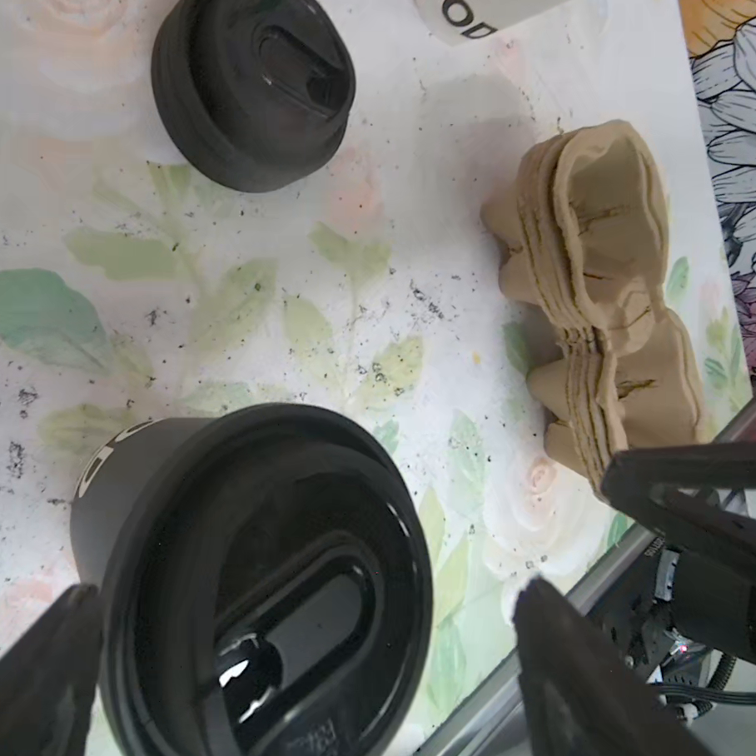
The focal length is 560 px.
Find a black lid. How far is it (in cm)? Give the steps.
Pixel: (251, 69)
Endpoints: (166, 126), (334, 30)
Size in the image = sqrt((334 - 166)^2 + (126 - 30)^2) = 193 px
Physical size: about 8.6 cm
Distance from the camera = focal length * physical size / size in the image = 560 * 8.6 / 193 = 25.0 cm
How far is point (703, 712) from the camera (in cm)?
44.8
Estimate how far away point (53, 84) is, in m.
0.223
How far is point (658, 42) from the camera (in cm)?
51.7
